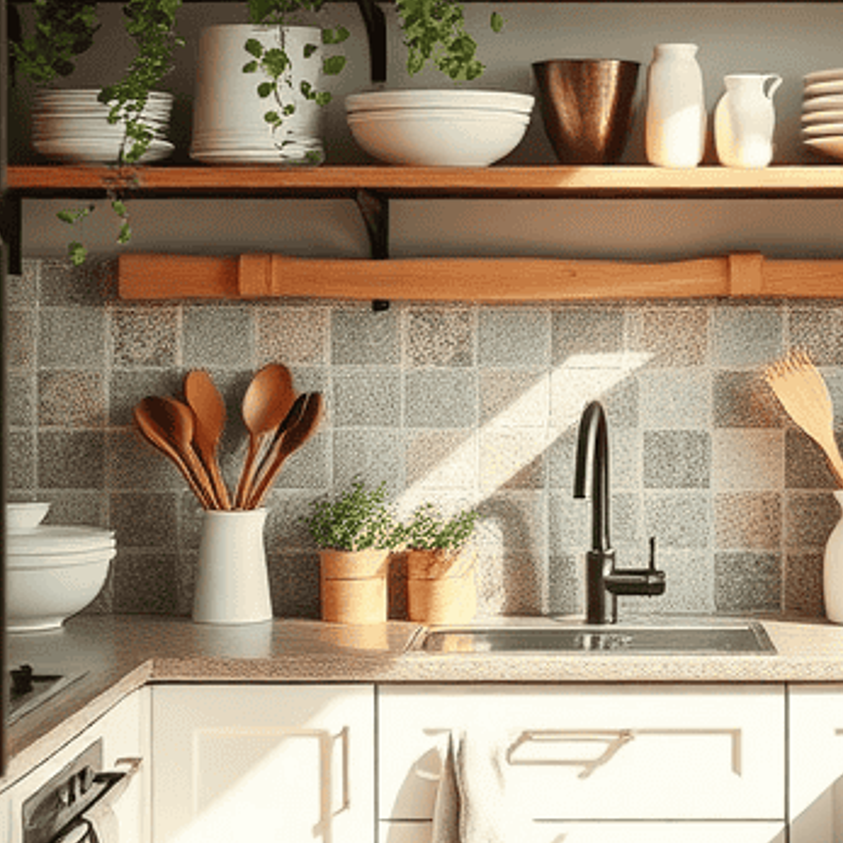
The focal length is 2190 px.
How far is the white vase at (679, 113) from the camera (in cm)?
348.6
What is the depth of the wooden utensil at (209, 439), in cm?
369.7
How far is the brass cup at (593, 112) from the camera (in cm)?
350.6
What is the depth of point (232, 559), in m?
3.537
